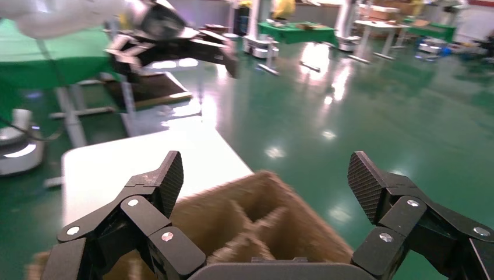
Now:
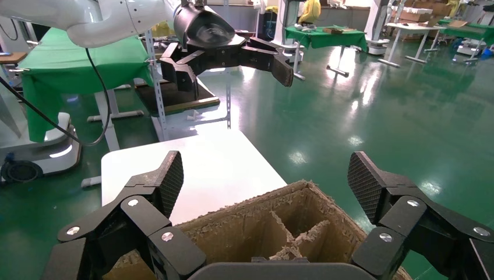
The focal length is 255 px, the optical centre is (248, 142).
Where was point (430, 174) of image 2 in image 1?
[399, 165]
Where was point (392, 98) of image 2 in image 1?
[362, 93]
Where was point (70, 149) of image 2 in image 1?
[32, 148]
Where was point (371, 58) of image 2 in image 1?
[342, 54]
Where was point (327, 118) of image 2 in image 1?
[301, 112]
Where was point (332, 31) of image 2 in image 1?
[304, 27]
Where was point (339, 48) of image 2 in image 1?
[311, 44]
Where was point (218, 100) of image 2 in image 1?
[190, 96]
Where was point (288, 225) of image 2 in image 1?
[250, 213]
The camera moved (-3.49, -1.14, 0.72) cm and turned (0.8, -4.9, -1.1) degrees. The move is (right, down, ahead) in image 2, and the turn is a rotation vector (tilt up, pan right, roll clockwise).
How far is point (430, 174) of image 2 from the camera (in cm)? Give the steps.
Match in image 1: (399, 165)
Lens distortion: small
Corrected for the turn = (399, 165) rotated by (-0.8, 4.9, 1.1) degrees = (430, 173)
Shift in y = 173 - 174 = -1 px, too small to triangulate
Depth: about 202.3 cm
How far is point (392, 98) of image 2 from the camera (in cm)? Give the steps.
Match in image 1: (362, 93)
Lens distortion: small
Corrected for the turn = (362, 93) rotated by (-0.8, 4.9, 1.1) degrees = (390, 97)
Shift in x = 390 - 392 = -2 px, too small to triangulate
Depth: about 321.9 cm
